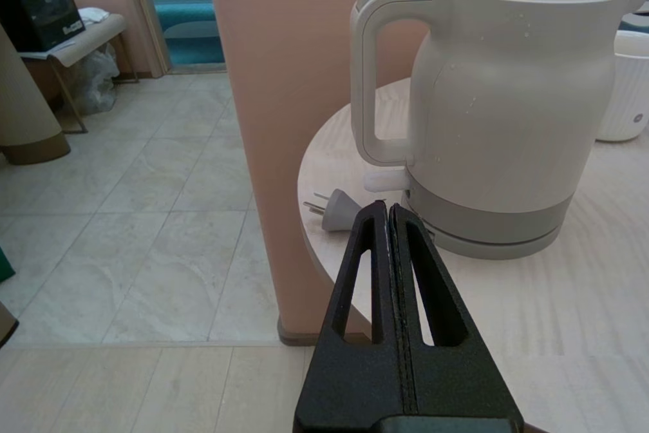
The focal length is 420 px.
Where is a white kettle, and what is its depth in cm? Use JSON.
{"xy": [497, 129], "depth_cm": 27.6}
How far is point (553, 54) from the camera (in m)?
0.248
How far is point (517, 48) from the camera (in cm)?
24.9
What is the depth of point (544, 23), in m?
0.239
